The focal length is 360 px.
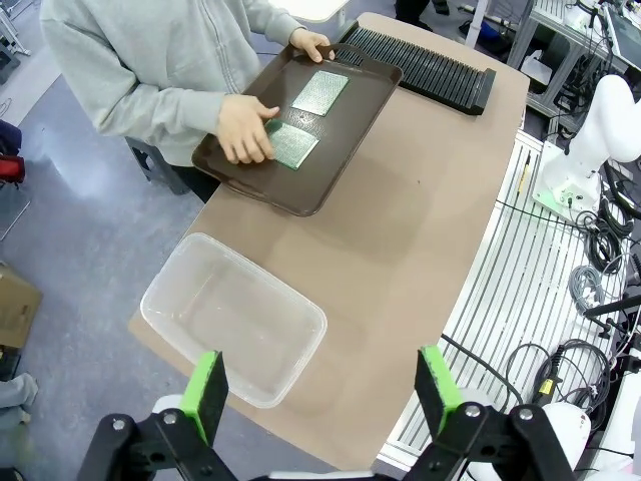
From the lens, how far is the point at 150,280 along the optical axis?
5.492ft

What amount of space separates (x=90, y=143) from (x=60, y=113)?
0.62 meters

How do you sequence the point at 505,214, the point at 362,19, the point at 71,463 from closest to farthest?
the point at 505,214, the point at 362,19, the point at 71,463

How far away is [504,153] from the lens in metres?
0.83

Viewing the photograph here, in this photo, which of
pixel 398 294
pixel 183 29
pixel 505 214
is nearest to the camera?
pixel 183 29

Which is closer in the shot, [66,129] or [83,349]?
[83,349]

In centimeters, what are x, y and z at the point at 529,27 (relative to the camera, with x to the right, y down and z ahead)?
(107.0, -111.7, 139.5)

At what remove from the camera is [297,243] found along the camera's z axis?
77.1 cm

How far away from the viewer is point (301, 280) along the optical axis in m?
0.74

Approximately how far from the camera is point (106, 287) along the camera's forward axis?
166.6 cm

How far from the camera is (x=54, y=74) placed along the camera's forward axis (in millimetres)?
2372

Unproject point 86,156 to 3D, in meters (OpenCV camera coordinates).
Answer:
(-1.543, -0.578, 1.976)

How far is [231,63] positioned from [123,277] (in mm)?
1403

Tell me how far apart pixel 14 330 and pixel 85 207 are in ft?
2.81

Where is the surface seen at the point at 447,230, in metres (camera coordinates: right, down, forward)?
(0.279, -0.030, 0.768)

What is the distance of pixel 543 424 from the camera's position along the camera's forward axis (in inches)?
3.24

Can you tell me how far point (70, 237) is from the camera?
5.829 ft

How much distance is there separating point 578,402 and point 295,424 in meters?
0.73

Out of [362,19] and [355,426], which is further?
[362,19]

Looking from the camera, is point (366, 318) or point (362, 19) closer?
point (366, 318)

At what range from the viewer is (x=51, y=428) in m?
1.38

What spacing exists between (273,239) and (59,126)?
2455mm

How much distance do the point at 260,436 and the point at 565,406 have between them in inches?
51.34
